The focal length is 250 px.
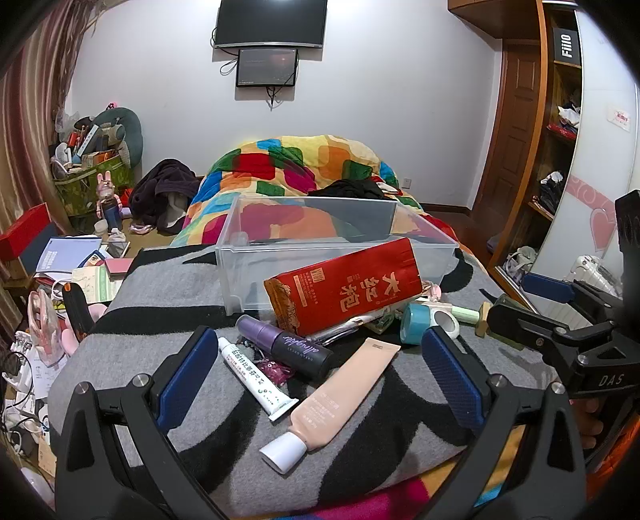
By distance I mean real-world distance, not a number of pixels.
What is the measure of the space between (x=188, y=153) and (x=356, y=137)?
4.217 feet

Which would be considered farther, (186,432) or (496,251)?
(496,251)

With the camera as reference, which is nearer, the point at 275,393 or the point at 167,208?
the point at 275,393

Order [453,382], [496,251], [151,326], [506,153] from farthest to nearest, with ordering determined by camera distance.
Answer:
[506,153]
[496,251]
[151,326]
[453,382]

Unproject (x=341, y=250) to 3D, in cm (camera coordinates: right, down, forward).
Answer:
(1.9, -0.7, 22.5)

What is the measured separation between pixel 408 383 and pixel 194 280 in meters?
0.249

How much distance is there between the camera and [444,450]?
0.387ft

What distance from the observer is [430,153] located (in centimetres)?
189.7

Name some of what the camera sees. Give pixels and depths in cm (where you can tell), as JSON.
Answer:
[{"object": "white tube", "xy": [257, 374], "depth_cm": 16.3}, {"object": "beige tube", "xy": [339, 393], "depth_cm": 15.6}, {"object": "red packet", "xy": [343, 291], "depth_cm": 21.0}, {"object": "wardrobe", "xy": [560, 140]}, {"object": "purple bottle", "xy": [289, 345], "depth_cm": 17.7}, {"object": "red box", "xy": [23, 236]}]

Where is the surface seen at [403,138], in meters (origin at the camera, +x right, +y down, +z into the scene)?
(0.691, -0.996, 1.782)

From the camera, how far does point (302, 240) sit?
0.383m

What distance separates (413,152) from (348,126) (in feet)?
2.072

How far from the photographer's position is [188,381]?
7.4 centimetres

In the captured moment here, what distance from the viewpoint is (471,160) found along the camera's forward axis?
1989mm

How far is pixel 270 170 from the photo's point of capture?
0.840 meters

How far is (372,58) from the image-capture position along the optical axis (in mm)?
1338

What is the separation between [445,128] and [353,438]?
233.6 centimetres

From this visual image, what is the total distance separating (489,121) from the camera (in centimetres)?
171.8
